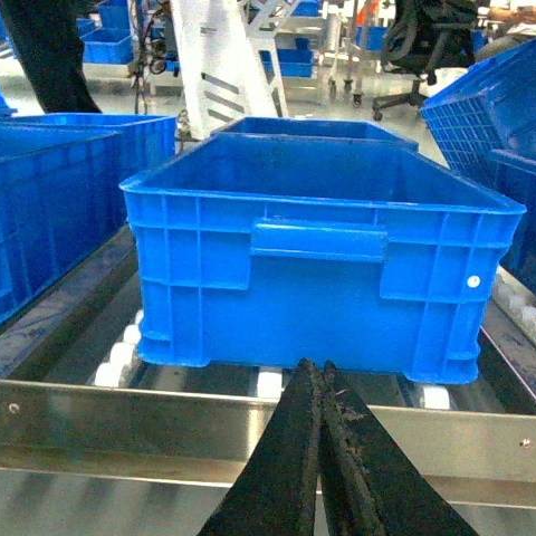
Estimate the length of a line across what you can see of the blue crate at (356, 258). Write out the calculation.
Physical span ≈ 28.8 cm
Opposite edges: (137, 244), (496, 267)
Span in the image = √((496 - 137)² + (267 - 244)²) = 360 px
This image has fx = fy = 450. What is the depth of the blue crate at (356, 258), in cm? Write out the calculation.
Depth = focal length · physical span / span in the image = 450 · 28.8 / 360 = 36.0 cm
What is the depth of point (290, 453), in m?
0.070
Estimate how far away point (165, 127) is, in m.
1.054
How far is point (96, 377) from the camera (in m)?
0.398
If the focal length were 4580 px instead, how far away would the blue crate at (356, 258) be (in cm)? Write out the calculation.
Depth = focal length · physical span / span in the image = 4580 · 28.8 / 360 = 366.4 cm
